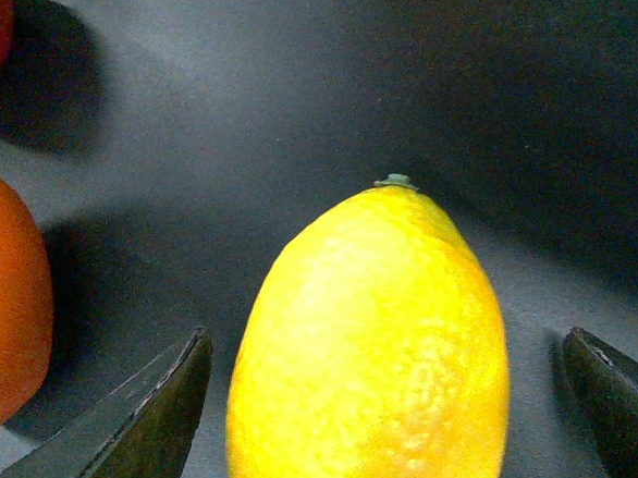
Which of the yellow lemon or the orange at (16, 296) would a right-to-left scan of the image pass over first? Answer: The yellow lemon
To move the view from the yellow lemon over to the orange at (16, 296), should the frame pan right or left? Answer: Left
If the orange at (16, 296) gets picked up only if it is not farther from the camera than the yellow lemon, does the orange at (16, 296) get picked up? Answer: No
